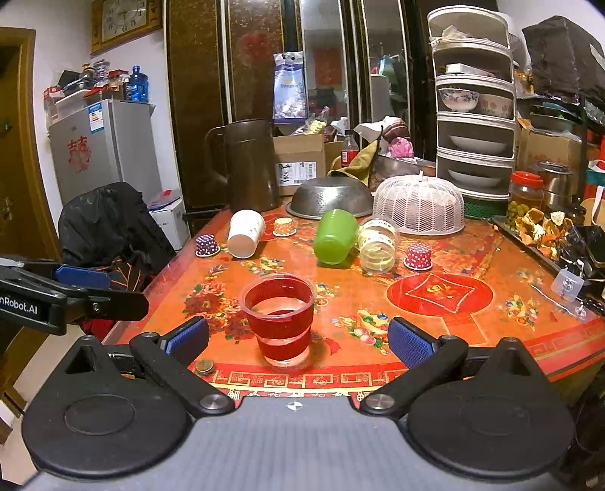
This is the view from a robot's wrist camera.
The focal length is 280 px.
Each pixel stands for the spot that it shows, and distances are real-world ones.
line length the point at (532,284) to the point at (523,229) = 16.4 centimeters.
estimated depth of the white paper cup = 47.9 centimeters.
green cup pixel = (335,236)
